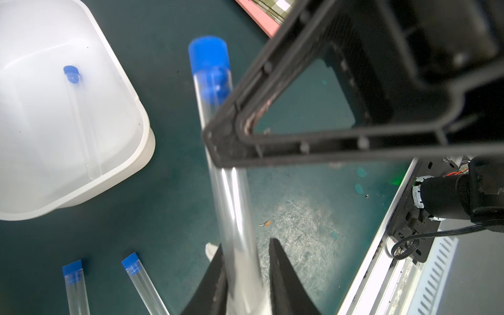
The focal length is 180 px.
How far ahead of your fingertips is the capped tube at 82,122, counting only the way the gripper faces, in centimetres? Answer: Approx. 17.5 cm
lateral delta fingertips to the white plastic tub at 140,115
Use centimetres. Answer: Left: 12.3 cm
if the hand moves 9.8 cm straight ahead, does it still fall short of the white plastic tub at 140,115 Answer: Yes
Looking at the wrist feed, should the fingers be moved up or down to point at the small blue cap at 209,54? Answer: Up
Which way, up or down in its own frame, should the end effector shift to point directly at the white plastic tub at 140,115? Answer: Up
